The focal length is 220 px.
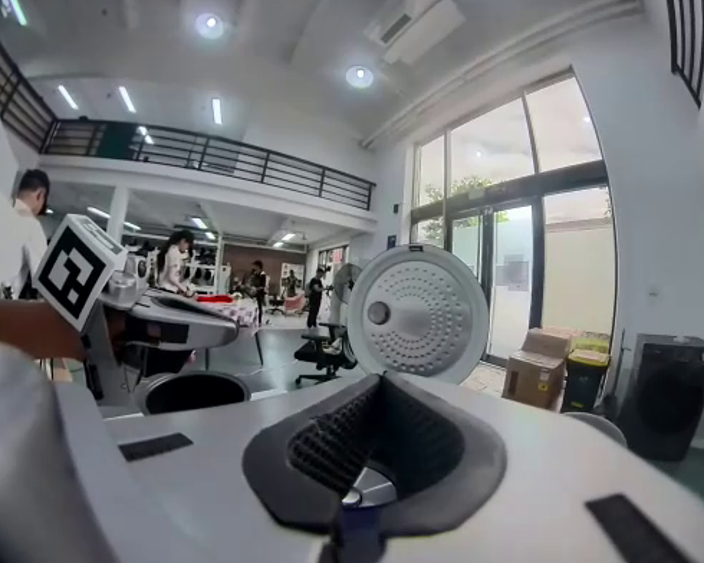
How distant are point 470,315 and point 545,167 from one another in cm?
399.2

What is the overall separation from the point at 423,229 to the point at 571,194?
3204mm

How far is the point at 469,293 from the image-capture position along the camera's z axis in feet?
1.174

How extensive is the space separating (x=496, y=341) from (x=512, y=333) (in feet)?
1.047

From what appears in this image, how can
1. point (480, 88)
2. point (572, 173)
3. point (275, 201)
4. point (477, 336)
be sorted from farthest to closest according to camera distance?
point (275, 201), point (480, 88), point (572, 173), point (477, 336)

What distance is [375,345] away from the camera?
1.433 ft

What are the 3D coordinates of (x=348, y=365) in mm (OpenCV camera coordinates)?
(-47, 852, 2162)

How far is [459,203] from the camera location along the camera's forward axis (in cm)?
394.1

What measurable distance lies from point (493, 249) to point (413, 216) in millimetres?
2368

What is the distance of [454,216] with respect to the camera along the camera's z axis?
4.073 metres

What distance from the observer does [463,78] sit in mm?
3032

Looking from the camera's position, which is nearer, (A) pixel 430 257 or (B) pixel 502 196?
(A) pixel 430 257

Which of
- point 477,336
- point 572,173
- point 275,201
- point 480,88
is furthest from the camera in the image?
point 275,201

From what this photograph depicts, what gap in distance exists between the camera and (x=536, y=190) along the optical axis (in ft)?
8.418

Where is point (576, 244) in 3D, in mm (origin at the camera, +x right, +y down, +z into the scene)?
(3134, -479, 2102)

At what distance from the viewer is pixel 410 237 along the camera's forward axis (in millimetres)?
5227

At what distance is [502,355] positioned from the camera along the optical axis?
3.055m

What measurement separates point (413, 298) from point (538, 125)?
14.907 feet

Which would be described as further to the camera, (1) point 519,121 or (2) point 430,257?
(1) point 519,121

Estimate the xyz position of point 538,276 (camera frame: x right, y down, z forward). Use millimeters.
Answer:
(2784, -41, 2600)

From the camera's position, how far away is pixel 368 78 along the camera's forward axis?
12.505 feet

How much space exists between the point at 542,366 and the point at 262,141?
708.9 cm

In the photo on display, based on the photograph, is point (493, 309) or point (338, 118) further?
point (338, 118)
